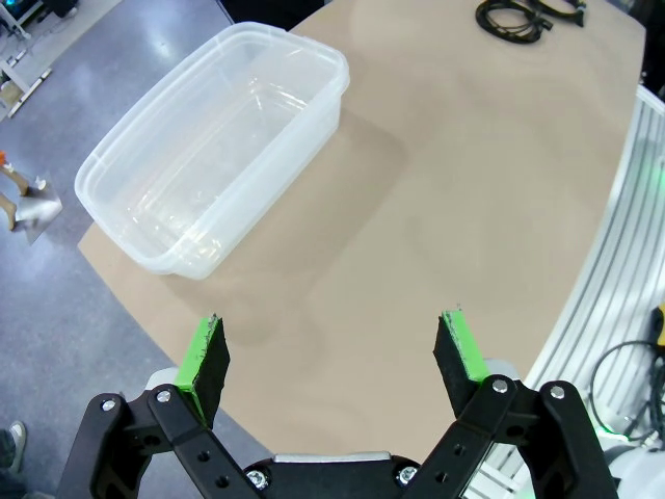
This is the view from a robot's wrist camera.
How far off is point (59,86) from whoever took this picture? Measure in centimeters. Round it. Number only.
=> 201
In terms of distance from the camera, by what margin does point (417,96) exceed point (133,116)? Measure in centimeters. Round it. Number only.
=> 10
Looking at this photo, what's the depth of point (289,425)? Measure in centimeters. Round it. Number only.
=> 38
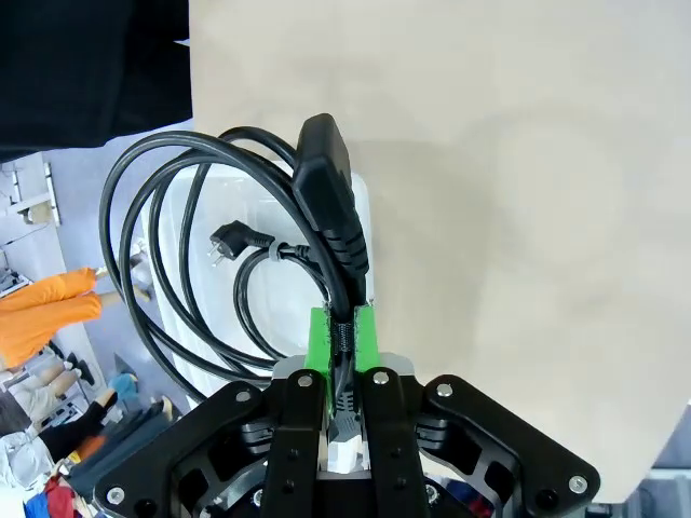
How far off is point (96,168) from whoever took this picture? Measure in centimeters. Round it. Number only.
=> 198
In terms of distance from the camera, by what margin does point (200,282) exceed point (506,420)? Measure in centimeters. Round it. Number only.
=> 33
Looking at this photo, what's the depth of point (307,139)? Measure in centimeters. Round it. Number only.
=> 12
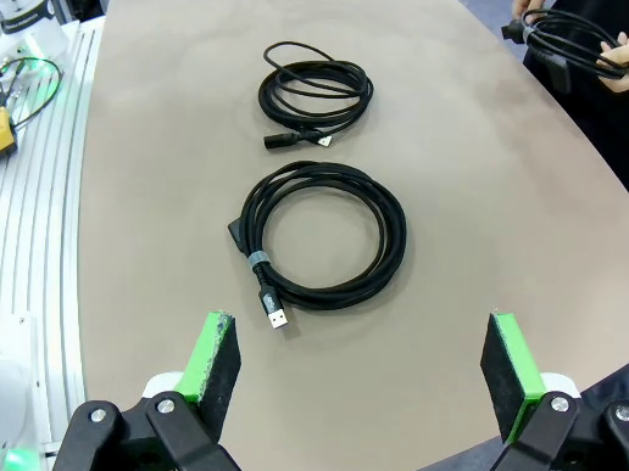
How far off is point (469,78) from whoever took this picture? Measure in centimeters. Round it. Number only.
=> 53
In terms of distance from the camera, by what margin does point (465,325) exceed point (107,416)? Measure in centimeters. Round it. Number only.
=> 27
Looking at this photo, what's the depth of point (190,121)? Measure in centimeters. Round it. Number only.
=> 50
